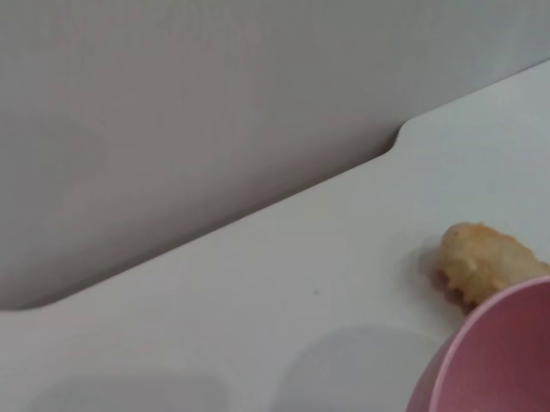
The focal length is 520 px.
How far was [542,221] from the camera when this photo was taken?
0.418 metres

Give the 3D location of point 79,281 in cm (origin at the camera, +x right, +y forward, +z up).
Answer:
(-13.2, 36.7, -5.1)

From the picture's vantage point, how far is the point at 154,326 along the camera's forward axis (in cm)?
32.1

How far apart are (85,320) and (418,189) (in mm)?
271

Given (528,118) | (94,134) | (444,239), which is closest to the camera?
(94,134)

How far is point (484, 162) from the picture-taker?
1.510 feet

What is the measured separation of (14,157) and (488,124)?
41.2 cm

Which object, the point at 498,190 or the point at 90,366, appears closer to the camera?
the point at 90,366

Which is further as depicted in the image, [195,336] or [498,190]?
[498,190]

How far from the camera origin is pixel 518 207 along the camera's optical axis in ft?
1.399

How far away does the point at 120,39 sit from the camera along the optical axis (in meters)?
0.261

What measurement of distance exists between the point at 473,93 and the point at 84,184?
1.308 feet

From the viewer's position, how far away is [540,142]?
0.488m

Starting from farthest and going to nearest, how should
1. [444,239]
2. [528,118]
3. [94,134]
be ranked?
1. [528,118]
2. [444,239]
3. [94,134]

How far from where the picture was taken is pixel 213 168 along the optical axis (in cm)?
37.1

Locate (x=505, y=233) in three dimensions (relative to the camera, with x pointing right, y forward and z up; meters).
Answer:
(0.181, 0.405, -0.019)

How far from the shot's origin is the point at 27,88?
0.251 metres

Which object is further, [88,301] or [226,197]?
[226,197]

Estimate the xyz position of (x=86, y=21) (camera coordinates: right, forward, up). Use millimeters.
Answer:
(-85, 245, 87)

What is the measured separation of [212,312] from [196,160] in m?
0.102

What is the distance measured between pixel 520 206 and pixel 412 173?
0.287 feet

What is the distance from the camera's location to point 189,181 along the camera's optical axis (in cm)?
36.6
